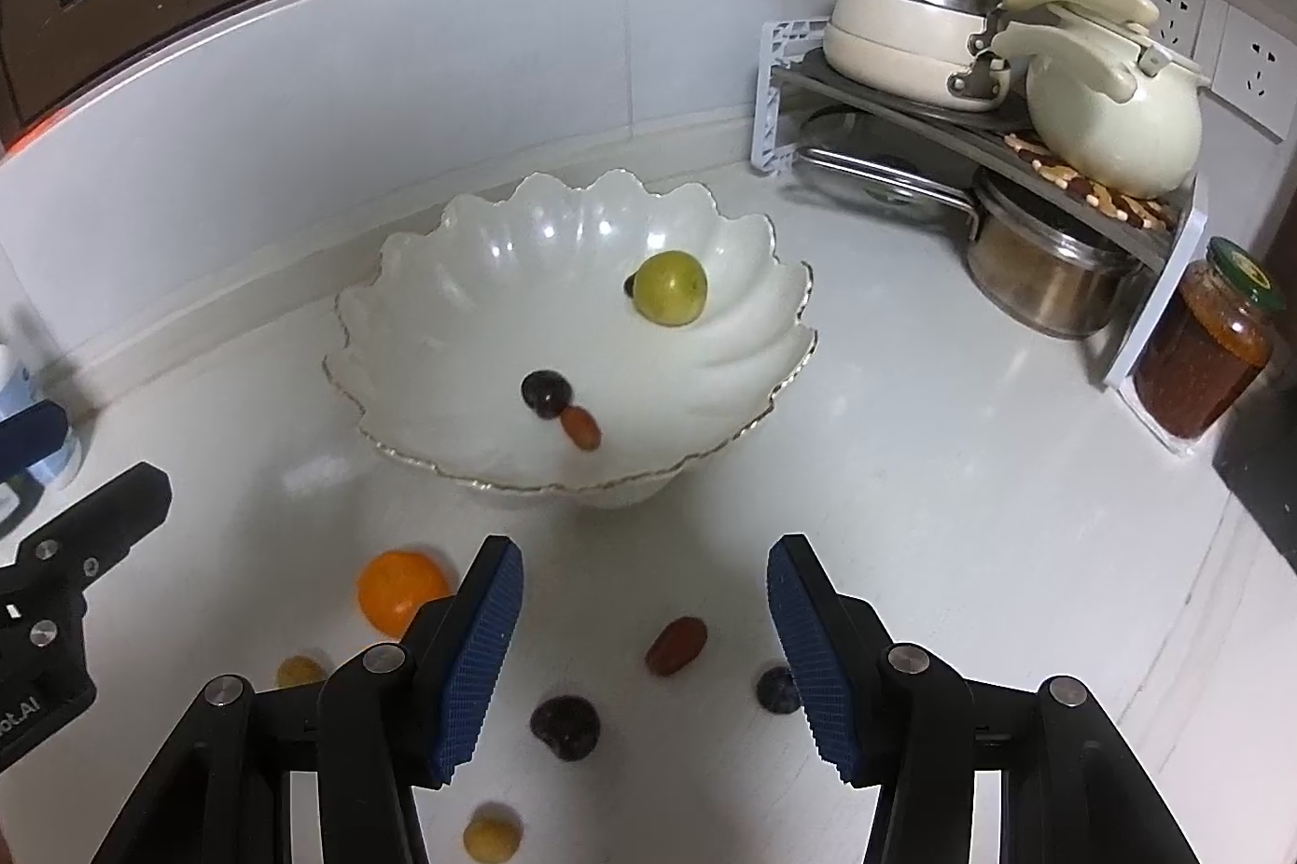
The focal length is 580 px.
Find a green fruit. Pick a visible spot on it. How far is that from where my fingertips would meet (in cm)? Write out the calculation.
Where the fingertips would meet: pixel (650, 549), depth ≈ 12.9 cm
Green fruit: pixel (669, 285), depth ≈ 35.6 cm
Ahead = object depth − fingertip depth = 35.6 − 12.9 = 22.7 cm
Right of the fingertips ≈ 1.4 cm
Down from the fingertips ≈ -10.3 cm
Distance = √(ahead² + right² + down²) = √(22.7² + 1.4² + (-10.3)²) = 25.0 cm
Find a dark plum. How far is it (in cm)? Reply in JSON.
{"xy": [564, 728], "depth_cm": 20.1}
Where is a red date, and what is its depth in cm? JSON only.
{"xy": [674, 644], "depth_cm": 23.4}
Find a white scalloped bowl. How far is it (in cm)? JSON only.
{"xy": [414, 330], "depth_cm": 35.7}
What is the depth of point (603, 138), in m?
0.503
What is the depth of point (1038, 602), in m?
0.243
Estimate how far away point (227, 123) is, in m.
0.311
